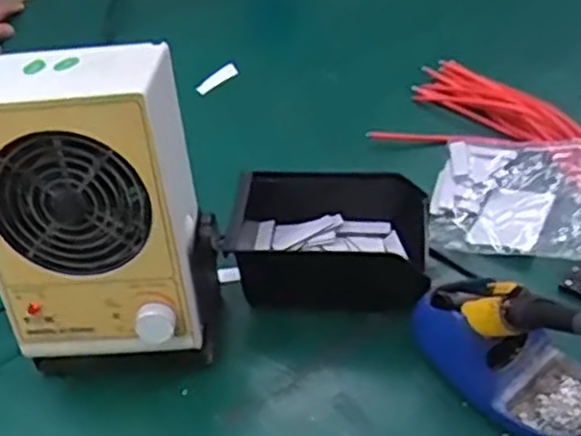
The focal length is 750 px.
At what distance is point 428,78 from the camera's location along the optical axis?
0.86 metres

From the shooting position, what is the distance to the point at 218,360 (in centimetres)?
60.7

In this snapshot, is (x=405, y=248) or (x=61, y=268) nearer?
(x=61, y=268)

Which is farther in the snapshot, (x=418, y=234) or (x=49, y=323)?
(x=418, y=234)

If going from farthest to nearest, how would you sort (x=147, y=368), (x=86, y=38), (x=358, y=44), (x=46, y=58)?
(x=86, y=38) → (x=358, y=44) → (x=147, y=368) → (x=46, y=58)

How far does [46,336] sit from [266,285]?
182 mm

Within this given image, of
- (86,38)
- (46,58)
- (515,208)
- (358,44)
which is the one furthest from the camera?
(86,38)

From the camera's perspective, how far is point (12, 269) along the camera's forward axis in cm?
53.1

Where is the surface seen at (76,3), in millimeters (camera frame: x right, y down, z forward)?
(-309, -310, 1088)

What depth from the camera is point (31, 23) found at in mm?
1074

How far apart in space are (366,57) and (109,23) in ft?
1.32

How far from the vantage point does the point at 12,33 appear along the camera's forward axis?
1029 mm

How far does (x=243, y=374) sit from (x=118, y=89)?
0.829 feet

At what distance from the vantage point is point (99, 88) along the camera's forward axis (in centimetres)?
47.5

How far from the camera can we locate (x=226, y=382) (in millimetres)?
596

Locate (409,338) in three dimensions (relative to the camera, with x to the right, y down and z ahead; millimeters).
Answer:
(96, 98, 607)

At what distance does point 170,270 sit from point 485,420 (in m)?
0.26

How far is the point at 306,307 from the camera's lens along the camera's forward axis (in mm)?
638

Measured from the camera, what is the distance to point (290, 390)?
584 millimetres

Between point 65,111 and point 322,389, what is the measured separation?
0.28m

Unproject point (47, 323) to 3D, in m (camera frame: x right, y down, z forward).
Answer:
(-0.183, 0.080, 0.556)
